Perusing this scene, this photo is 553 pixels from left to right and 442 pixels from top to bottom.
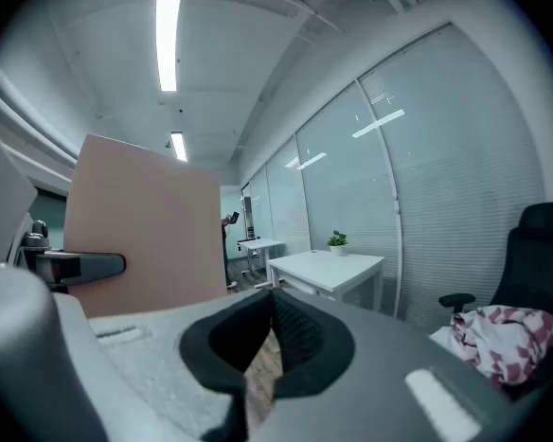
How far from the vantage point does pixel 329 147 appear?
57.03 inches

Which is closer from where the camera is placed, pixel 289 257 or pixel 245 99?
pixel 289 257

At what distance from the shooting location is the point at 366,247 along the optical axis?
1.187m

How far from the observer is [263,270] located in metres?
3.338

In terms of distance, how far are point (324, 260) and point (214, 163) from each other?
4.833 metres

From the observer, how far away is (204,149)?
3668 millimetres

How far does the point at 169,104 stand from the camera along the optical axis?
170.4 cm

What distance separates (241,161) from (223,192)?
1.206 metres

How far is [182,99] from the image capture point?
5.881 feet

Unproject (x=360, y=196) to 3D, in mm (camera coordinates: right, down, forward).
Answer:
(775, -225, 1208)

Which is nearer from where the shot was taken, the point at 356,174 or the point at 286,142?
the point at 356,174

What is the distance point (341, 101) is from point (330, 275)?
1680 mm

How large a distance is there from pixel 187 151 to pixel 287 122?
10.723ft

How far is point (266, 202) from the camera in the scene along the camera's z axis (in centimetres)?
302.3

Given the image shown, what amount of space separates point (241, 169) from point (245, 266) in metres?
3.026

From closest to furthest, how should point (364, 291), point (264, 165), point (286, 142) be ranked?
point (364, 291)
point (286, 142)
point (264, 165)

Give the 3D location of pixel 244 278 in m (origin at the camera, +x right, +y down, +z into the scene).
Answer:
(-0.684, 1.260, 2.943)

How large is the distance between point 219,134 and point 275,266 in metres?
3.539

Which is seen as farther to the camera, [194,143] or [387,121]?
[194,143]

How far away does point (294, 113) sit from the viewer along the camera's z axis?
6.046 ft

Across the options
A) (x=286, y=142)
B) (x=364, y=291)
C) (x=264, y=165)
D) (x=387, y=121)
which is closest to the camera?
(x=387, y=121)

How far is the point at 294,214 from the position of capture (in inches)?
84.99

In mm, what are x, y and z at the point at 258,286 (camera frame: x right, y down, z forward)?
(-329, 1184, 2444)
